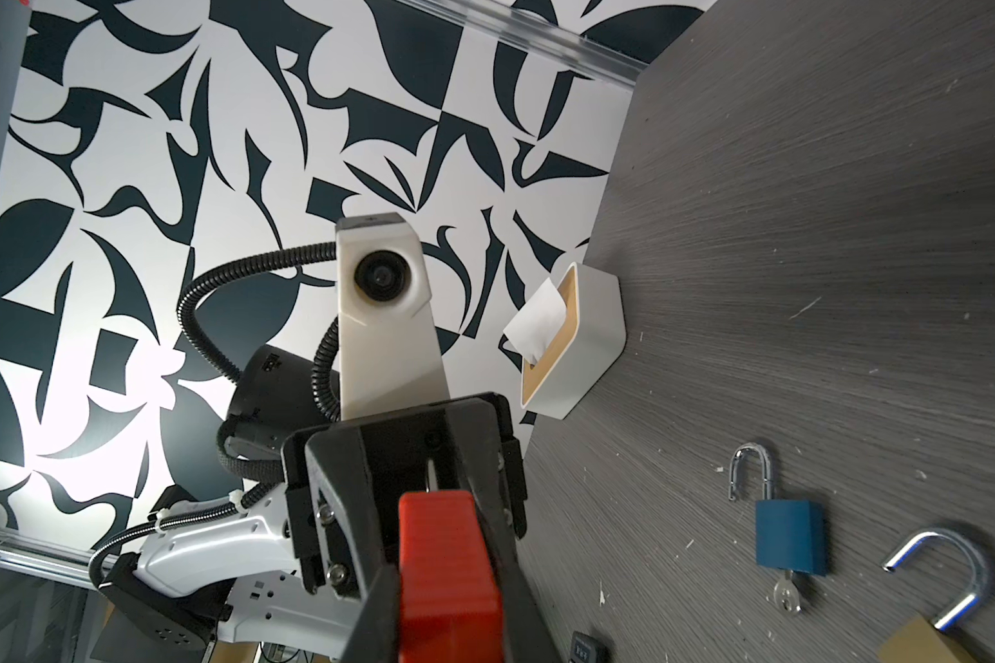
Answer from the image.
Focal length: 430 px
direction to move the silver key @ x=784, y=591 to reach the tissue box @ x=590, y=339, left or right: left
Sliding the tissue box @ x=590, y=339 over to the silver key @ x=784, y=591 would move it in the image in this vertical direction: down.
Pushing the silver key @ x=784, y=591 to the tissue box @ x=590, y=339 moves it, in depth from the camera, farther
